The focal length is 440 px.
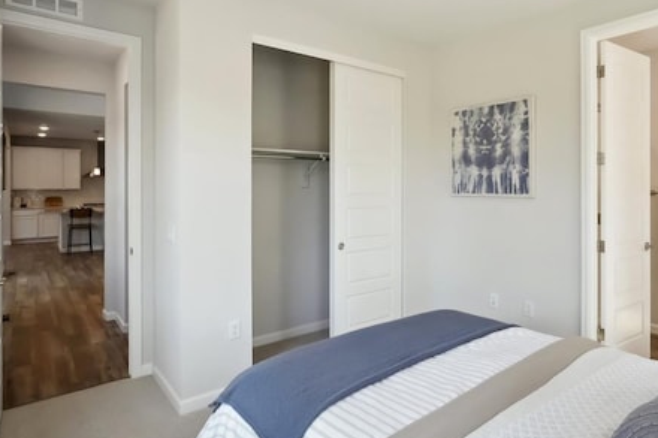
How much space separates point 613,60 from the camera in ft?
8.97

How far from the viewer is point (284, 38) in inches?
115

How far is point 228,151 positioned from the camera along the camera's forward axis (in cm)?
276

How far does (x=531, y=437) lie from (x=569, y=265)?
210 centimetres

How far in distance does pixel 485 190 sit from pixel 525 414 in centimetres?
237

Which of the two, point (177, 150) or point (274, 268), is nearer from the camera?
point (177, 150)

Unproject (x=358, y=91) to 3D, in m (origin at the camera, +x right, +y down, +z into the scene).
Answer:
(0.24, -1.02, 3.39)

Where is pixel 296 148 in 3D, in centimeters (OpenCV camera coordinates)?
(-28, -65, 395)

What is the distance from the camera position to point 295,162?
3.93 metres

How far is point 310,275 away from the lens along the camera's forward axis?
4.11 meters

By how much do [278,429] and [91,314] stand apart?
4.05 metres

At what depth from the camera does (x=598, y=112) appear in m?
2.74

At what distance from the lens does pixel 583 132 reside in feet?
9.02

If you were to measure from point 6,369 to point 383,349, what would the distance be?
3.04 m

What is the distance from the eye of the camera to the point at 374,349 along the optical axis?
180 cm

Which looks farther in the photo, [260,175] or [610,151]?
[260,175]

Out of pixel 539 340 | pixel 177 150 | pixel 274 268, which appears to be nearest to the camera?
pixel 539 340

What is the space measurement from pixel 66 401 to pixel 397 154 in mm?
2841

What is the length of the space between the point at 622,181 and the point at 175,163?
9.65ft

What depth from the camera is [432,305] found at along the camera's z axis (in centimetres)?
394

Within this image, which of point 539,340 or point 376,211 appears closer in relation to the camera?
point 539,340

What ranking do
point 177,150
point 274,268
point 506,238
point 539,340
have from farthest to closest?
1. point 274,268
2. point 506,238
3. point 177,150
4. point 539,340

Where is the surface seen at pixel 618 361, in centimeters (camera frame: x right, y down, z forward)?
(112, 55, 167)
